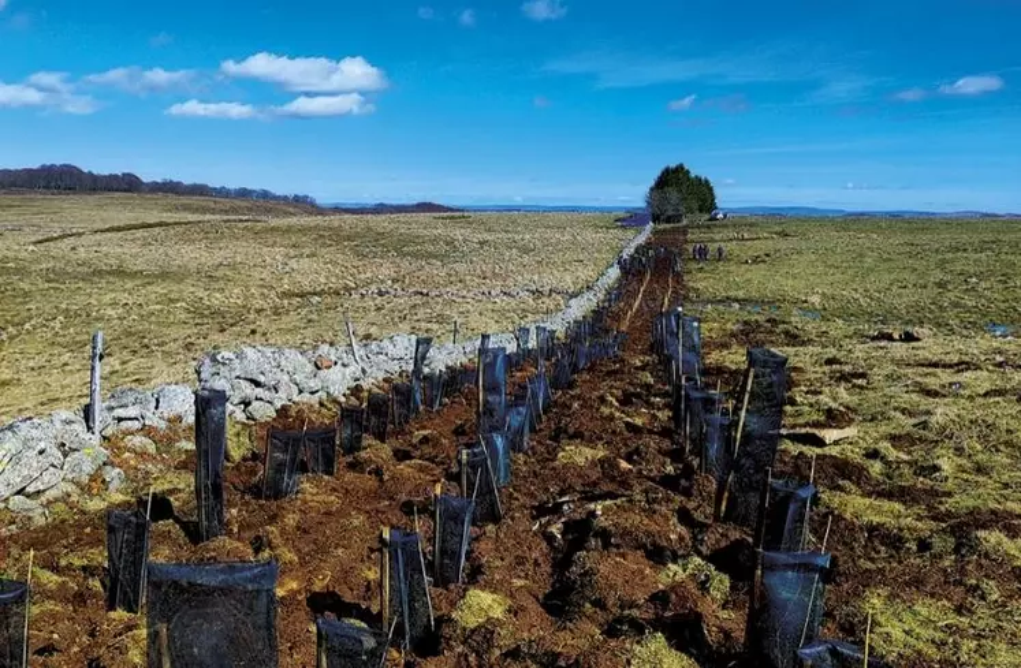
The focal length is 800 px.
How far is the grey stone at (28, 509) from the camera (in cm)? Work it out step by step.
Edges: (5, 502), (47, 515)
True size ~ 38.1 cm
Size in pixels = sqrt((47 - 5)**2 + (515 - 502)**2) = 44 px
Depth = focal length * true size / size in pixels = 800 * 38.1 / 44 = 692.7 cm
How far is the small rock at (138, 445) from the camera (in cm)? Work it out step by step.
Edges: (124, 441), (156, 446)
True size ~ 34.4 cm
Size in pixels = sqrt((156 - 124)**2 + (446 - 441)**2) = 32 px
Depth = focal length * true size / size in pixels = 800 * 34.4 / 32 = 860.0 cm
